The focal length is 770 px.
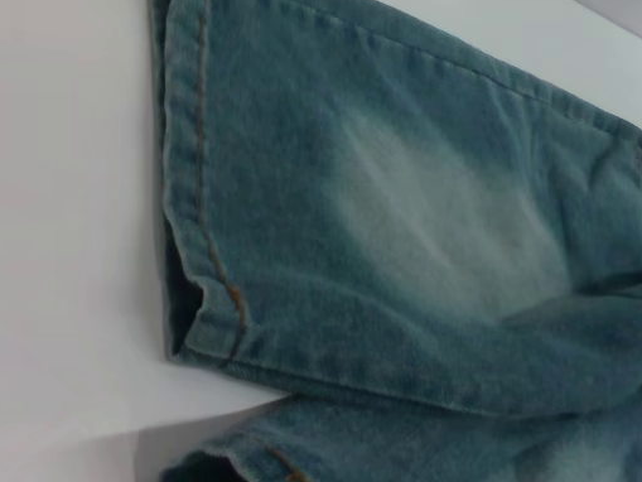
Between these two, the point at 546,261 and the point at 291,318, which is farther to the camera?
the point at 546,261

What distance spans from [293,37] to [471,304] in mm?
146

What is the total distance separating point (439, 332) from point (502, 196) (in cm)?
12.6

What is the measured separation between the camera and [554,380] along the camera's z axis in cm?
32.2

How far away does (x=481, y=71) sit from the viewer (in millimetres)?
448

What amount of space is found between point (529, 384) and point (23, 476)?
196mm

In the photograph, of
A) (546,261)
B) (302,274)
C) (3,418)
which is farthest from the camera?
(546,261)

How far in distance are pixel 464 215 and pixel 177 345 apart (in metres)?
0.190

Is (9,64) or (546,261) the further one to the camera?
(546,261)

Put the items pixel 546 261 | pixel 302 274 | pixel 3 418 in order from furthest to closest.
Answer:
pixel 546 261 → pixel 302 274 → pixel 3 418

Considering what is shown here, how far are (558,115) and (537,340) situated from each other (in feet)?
0.710

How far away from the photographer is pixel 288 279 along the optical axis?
269 millimetres

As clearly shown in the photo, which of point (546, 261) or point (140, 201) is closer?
point (140, 201)

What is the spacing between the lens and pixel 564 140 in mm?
499

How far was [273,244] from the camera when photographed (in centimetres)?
28.5

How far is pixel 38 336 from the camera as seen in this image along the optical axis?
214 millimetres

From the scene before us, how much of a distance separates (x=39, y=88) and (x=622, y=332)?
0.278 metres

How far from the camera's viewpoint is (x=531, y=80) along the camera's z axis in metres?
0.492

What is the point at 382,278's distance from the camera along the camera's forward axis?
0.321m

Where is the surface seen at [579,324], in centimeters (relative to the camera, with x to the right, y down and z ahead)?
(12.2, 4.0, 36.8)

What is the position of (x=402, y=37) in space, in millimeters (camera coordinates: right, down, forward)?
(43, -107, 403)

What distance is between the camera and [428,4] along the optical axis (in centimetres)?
44.5

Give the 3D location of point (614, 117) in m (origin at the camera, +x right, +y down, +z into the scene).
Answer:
(0.213, -0.090, 0.563)
